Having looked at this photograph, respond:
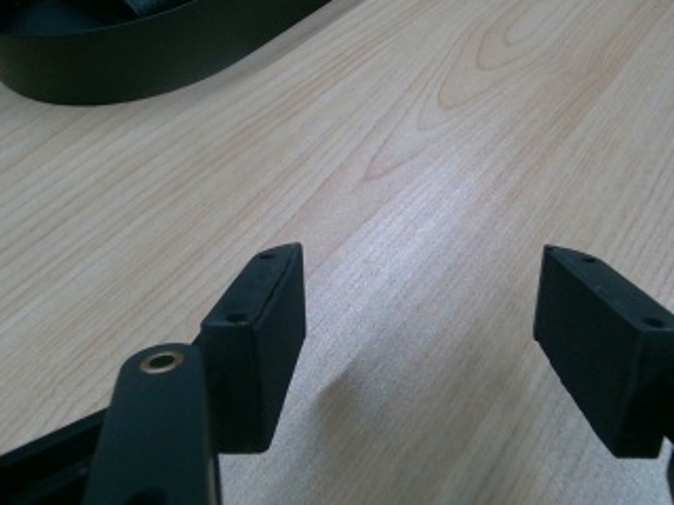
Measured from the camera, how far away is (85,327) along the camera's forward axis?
0.137 m

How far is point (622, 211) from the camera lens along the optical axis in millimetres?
133

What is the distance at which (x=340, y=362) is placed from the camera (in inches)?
4.70

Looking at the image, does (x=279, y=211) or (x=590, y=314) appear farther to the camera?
(x=279, y=211)

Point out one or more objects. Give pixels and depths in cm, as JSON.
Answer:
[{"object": "tray", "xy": [121, 64], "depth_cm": 18.6}]

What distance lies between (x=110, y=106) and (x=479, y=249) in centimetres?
16.4

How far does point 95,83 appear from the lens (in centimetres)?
19.2

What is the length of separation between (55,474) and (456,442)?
78 mm

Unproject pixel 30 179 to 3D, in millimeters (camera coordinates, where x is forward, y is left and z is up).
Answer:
(178, 113, 27)

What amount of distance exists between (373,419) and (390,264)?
0.148ft

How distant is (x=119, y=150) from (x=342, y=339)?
0.121m

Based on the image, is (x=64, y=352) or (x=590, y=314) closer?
(x=590, y=314)

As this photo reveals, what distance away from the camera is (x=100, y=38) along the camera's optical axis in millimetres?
178

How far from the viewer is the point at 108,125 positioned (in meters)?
0.192

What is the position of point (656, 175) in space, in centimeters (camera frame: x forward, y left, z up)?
(13.9, -10.4, 2.5)

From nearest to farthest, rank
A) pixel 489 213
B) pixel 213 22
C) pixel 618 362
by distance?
1. pixel 618 362
2. pixel 489 213
3. pixel 213 22

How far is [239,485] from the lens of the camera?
10.6cm

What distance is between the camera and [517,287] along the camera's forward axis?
0.124m
